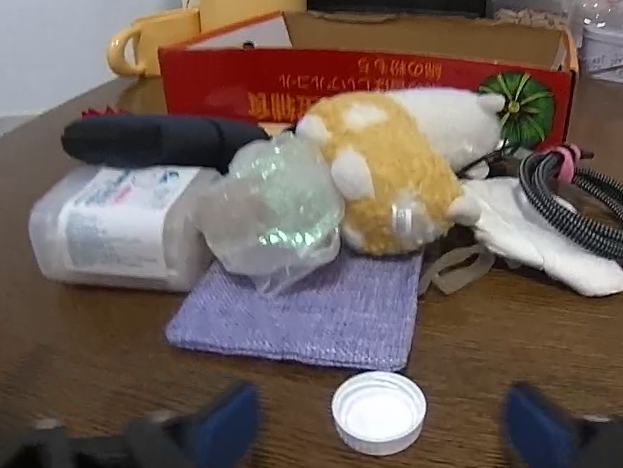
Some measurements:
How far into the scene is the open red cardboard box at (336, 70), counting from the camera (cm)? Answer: 35.6cm
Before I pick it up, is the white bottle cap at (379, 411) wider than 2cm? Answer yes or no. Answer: yes
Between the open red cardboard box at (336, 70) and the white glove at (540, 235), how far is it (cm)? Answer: 19.8cm
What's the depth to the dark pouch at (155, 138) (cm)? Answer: 23.9cm
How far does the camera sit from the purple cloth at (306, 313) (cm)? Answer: 21.3cm
